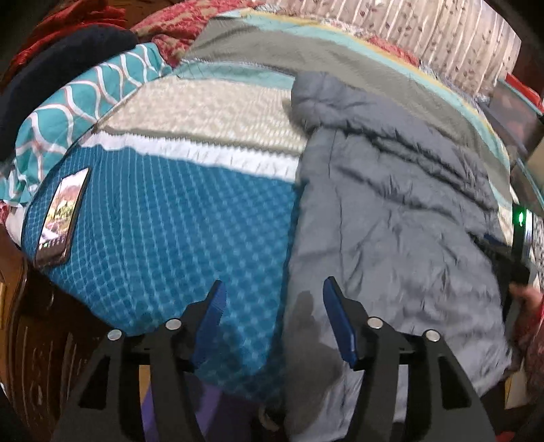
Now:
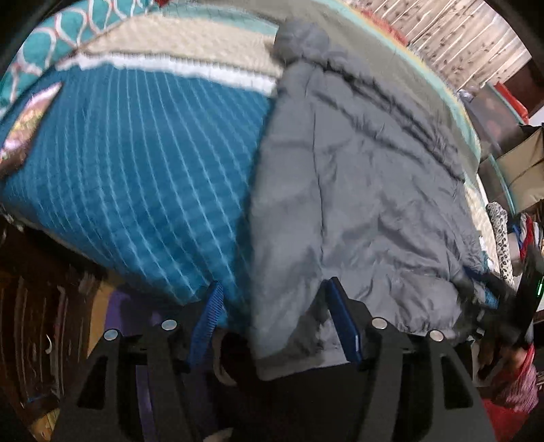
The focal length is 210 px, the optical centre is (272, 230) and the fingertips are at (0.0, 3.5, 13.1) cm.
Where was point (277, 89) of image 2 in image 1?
[301, 170]
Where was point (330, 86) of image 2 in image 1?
[354, 154]
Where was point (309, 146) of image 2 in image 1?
[336, 251]
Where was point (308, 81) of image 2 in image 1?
[331, 155]
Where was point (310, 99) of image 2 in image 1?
[334, 178]
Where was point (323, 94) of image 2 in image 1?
[347, 168]
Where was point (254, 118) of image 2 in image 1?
[280, 216]
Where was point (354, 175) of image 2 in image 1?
[380, 272]
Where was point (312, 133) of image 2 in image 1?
[339, 233]
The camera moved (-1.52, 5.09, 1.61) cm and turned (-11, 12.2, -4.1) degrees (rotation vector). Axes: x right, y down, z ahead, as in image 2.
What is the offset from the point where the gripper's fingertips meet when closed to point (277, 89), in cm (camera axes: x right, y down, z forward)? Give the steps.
Match in image 1: (301, 170)
Lens distortion: too large to triangulate
Estimated depth ≈ 18.7 cm
Right of the camera ≈ 0.5 cm
Down from the camera ≈ -14.9 cm
From the fingertips = (right, down, depth) − fingertips = (0.5, -14.9, 18.7) − (0.0, 3.5, 13.1) = (0.5, -18.4, 5.6) cm
Is that point where the fingertips would close? no
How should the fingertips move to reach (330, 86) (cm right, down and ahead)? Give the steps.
Match in image 1: (354, 154)
Lens distortion: too large to triangulate
Estimated depth ≈ 22.3 cm
Right of the camera ≈ 7.7 cm
Down from the camera ≈ -19.1 cm
From the fingertips = (right, down, depth) − fingertips = (7.7, -19.1, 22.3) − (0.0, 3.5, 13.1) = (7.7, -22.6, 9.2) cm
Is that point where the fingertips would close? no
